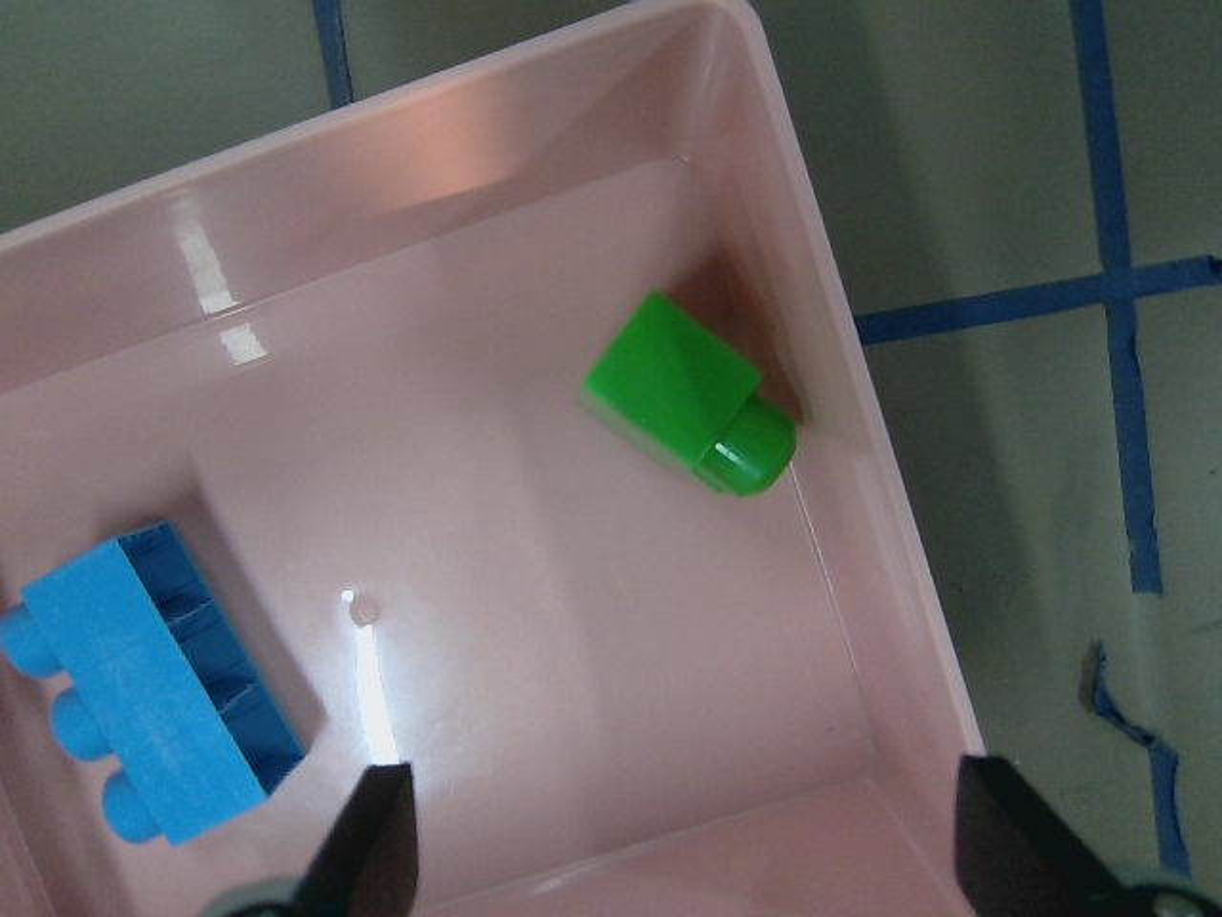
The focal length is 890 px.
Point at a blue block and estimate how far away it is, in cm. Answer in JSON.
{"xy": [167, 696], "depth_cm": 27.4}
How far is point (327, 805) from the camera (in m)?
0.31
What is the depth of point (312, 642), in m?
0.30
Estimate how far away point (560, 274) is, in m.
0.29
